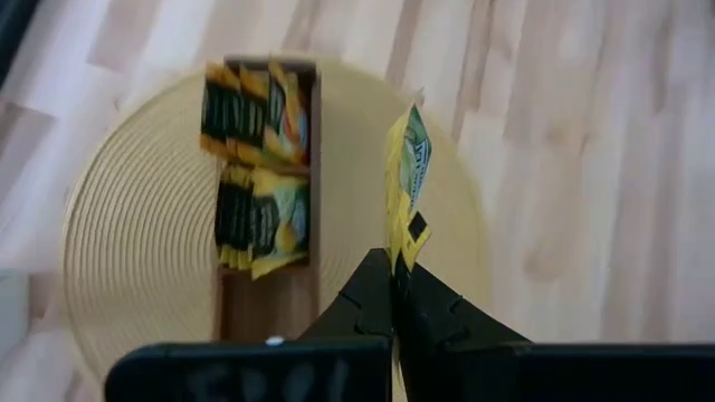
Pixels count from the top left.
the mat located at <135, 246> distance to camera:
30.3 centimeters
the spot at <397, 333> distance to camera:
8.9 centimeters
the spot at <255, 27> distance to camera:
34.4 centimeters
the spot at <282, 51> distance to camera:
34.4 centimeters
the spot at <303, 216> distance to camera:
28.4 centimeters
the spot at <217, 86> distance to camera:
25.5 centimeters
